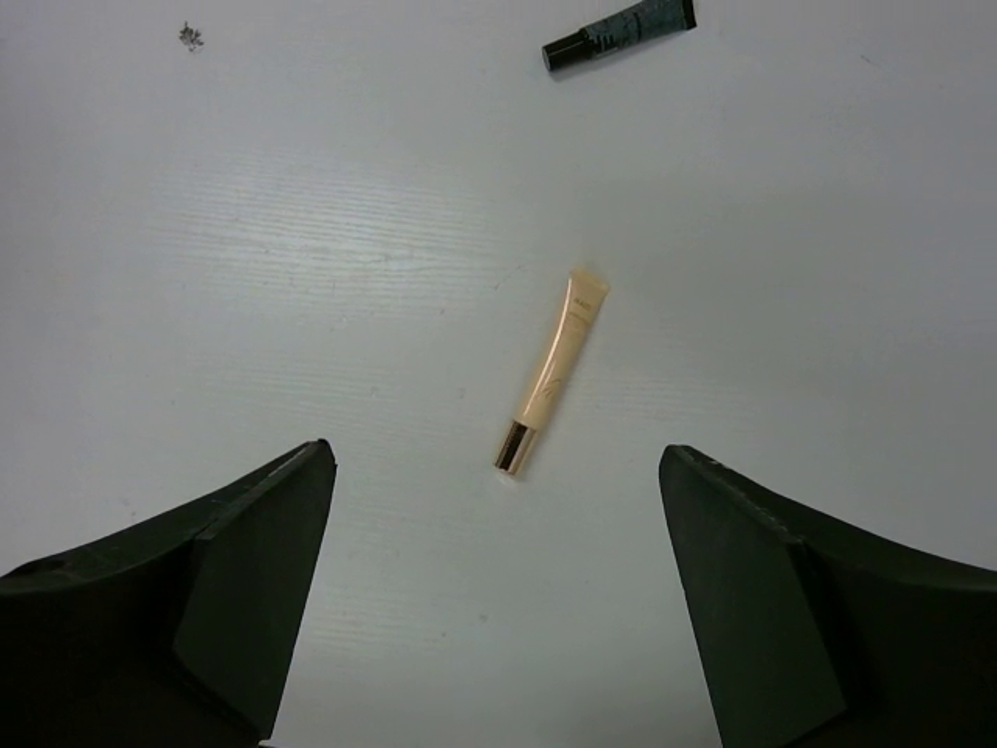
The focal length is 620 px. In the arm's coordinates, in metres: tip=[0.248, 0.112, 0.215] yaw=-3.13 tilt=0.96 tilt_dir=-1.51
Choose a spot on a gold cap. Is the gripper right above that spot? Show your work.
Gold cap: at (553, 373)
Spot straight below the gripper: (524, 446)
Gap right in the image ≈ 0.016 m
Gap up in the image ≈ 0.042 m
Image right, in the arm's axes = (cos(yaw), sin(yaw)) = (cos(-3.13), sin(-3.13)) = (-1.000, -0.012)
Image up, in the arm's axes = (-sin(yaw), cos(yaw)) = (0.012, -1.000)
Move = gap right * image right + gap up * image up = 0.016 * (-1.000, -0.012) + 0.042 * (0.012, -1.000) = (-0.015, -0.042) m
Target = tip + move = (0.248, 0.112) + (-0.015, -0.042) = (0.233, 0.070) m
Distance to move = sqrt((-0.015)^2 + (-0.042)^2) = 0.045 m
Lined up (within 0.02 m)? 0.045 >= 0.02, so no
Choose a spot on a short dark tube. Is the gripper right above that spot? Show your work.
Short dark tube: at (619, 35)
Spot straight below the gripper: (524, 446)
Gap right in the image ≈ 0.059 m
Gap up in the image ≈ 0.245 m
Image right, in the arm's axes = (cos(yaw), sin(yaw)) = (cos(-3.13), sin(-3.13)) = (-1.000, -0.012)
Image up, in the arm's axes = (-sin(yaw), cos(yaw)) = (0.012, -1.000)
Move = gap right * image right + gap up * image up = 0.059 * (-1.000, -0.012) + 0.245 * (0.012, -1.000) = (-0.056, -0.246) m
Target = tip + move = (0.248, 0.112) + (-0.056, -0.246) = (0.192, -0.134) m
Distance to move = sqrt((-0.056)^2 + (-0.246)^2) = 0.252 m
Lined up (within 0.02 m)? 0.252 >= 0.02, so no
